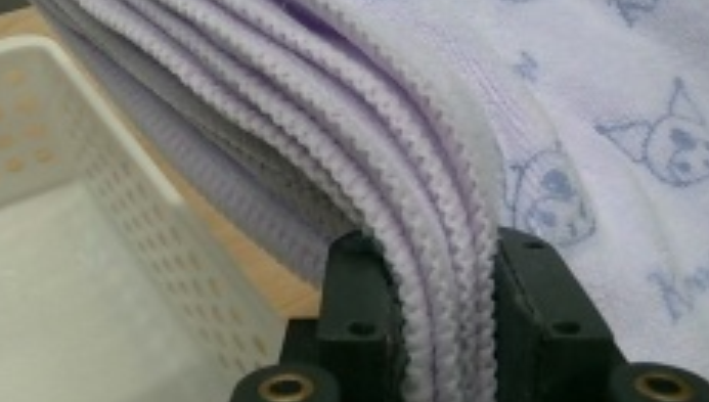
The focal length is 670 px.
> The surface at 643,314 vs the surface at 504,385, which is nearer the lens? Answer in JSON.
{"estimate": "surface at 504,385"}
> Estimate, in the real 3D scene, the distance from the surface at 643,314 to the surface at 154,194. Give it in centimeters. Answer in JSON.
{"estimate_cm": 19.3}
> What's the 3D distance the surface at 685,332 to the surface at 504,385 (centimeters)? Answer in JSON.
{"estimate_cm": 5.2}
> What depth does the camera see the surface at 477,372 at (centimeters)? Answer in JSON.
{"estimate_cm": 9.1}
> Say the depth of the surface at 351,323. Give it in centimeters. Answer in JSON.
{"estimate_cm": 7.7}
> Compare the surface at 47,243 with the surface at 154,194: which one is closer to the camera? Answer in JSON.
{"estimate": "surface at 154,194"}
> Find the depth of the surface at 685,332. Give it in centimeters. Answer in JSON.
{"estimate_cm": 11.9}
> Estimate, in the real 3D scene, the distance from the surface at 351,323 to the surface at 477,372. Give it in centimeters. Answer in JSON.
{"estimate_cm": 2.4}
